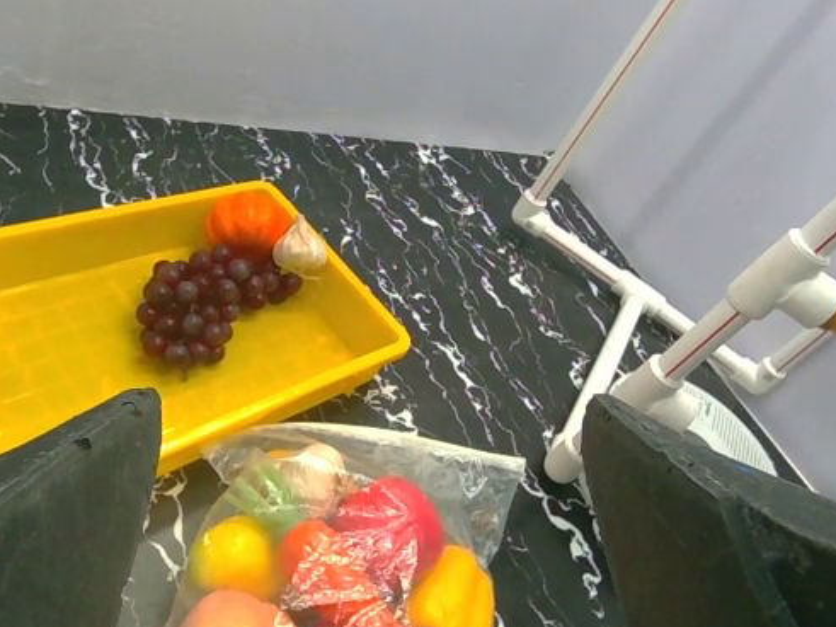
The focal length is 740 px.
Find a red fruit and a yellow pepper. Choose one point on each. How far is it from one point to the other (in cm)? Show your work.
Red fruit: pixel (385, 517), depth ≈ 49.3 cm
Yellow pepper: pixel (450, 605), depth ≈ 49.4 cm
Offset in the image plane ≈ 7.4 cm
Depth offset = 49.4 − 49.3 = 0.1 cm
Total distance = √(offset in the image plane² + depth offset²) = √(7.4² + 0.1²) = 7.4 cm
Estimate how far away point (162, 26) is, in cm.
80.8
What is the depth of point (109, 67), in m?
0.818
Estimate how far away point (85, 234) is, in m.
0.642
